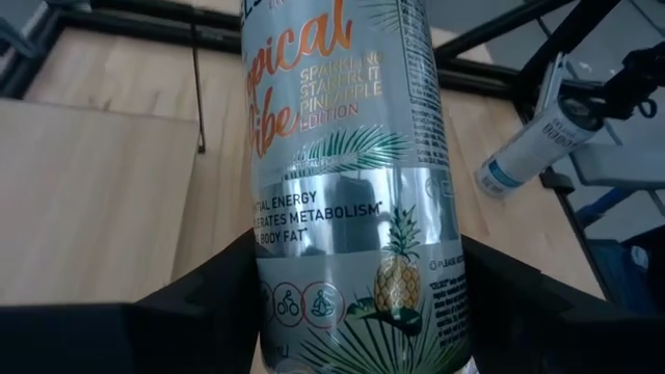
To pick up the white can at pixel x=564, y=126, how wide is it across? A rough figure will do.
approx. 5 cm
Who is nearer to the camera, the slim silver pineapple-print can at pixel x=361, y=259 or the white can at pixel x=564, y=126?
the slim silver pineapple-print can
